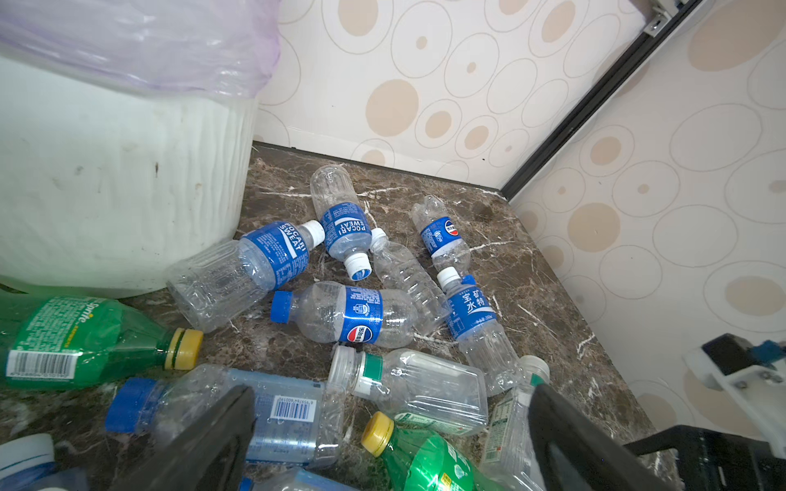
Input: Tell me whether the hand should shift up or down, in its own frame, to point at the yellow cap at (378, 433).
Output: down
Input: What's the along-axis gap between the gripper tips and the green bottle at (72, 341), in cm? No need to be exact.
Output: 8
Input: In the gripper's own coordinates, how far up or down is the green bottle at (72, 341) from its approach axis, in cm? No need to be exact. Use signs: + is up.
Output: -5
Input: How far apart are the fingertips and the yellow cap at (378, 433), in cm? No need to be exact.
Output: 18
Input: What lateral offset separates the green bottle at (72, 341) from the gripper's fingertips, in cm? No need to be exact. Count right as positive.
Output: -21
